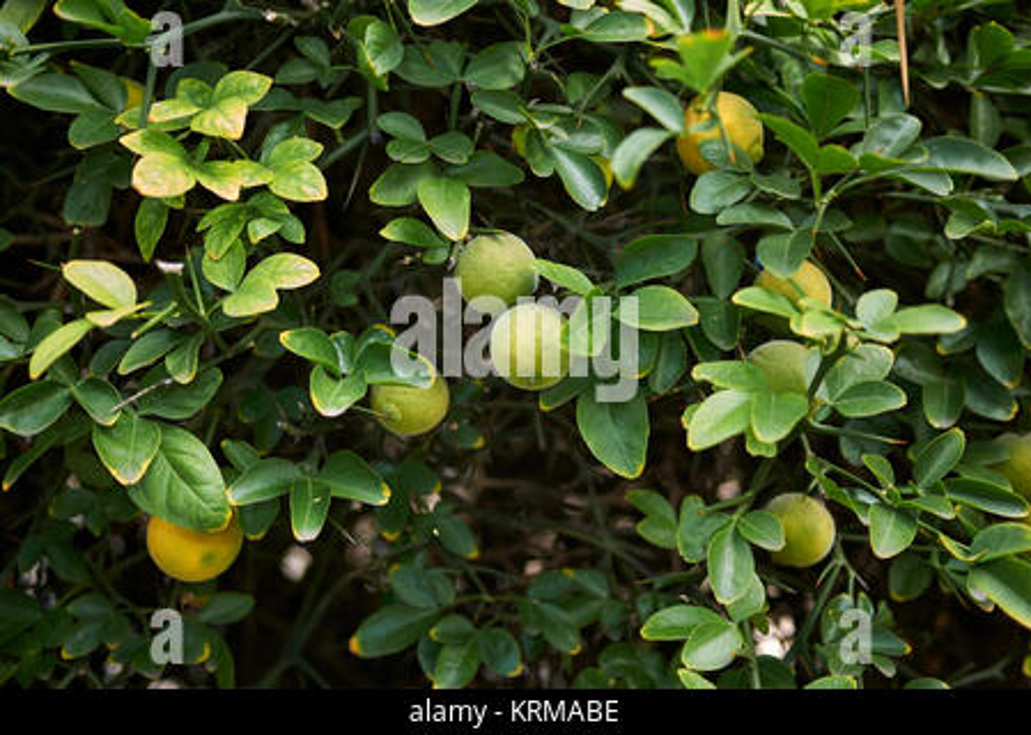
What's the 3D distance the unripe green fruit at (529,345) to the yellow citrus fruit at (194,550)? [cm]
I'd say 19.6 cm.
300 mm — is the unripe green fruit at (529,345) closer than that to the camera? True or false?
false
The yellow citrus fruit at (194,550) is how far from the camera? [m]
Around 0.714 m.
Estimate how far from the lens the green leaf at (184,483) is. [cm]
The green leaf at (184,483) sits about 65.8 cm away.
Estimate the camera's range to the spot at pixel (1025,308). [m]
Maybe 0.723 m.
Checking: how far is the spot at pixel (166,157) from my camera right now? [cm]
Roughly 64.2 cm.
